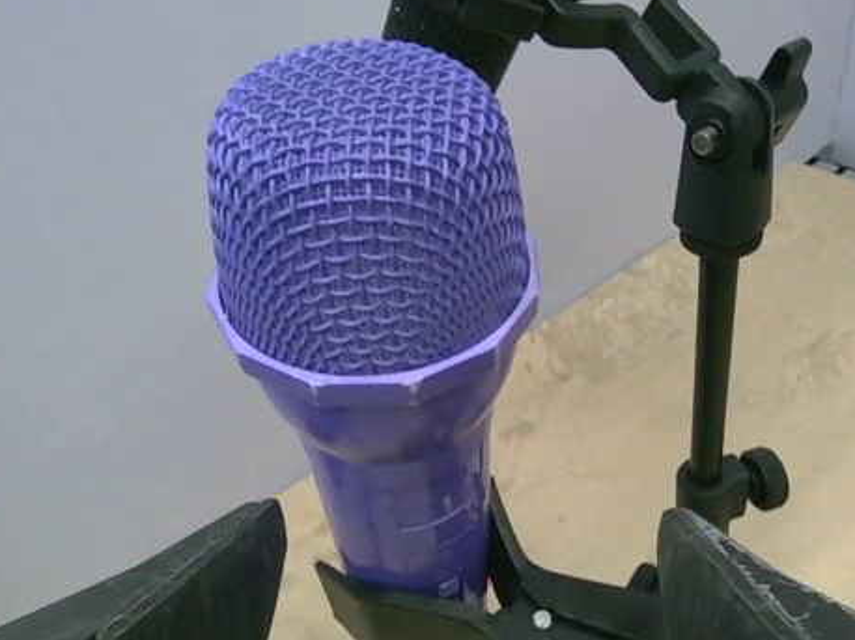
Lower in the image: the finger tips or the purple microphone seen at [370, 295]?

The finger tips

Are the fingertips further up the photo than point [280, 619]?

Yes

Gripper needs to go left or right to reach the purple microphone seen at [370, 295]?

Left

